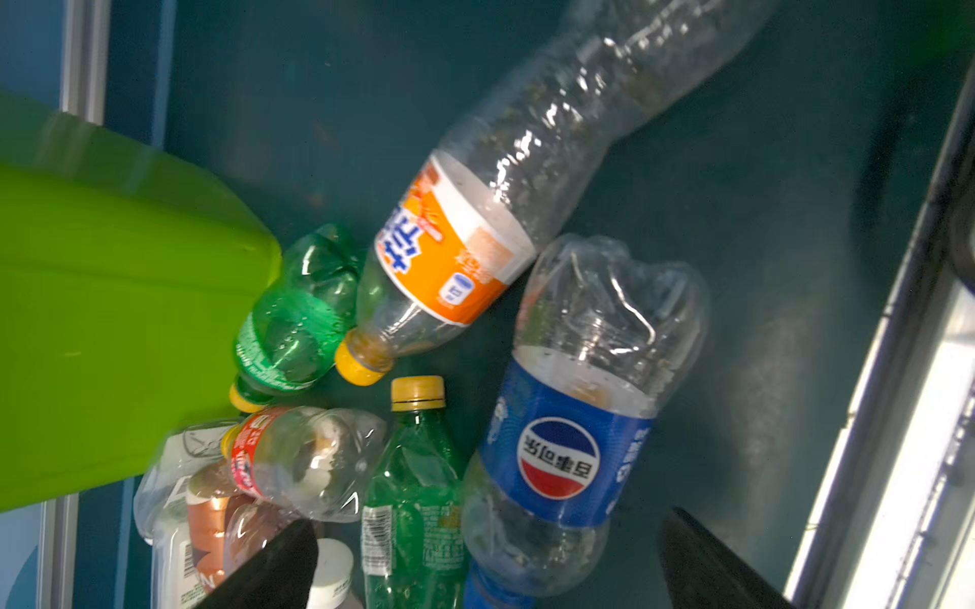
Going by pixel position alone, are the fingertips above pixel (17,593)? Yes.
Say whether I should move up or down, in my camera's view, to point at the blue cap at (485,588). Down.
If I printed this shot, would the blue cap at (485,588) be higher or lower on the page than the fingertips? Lower.
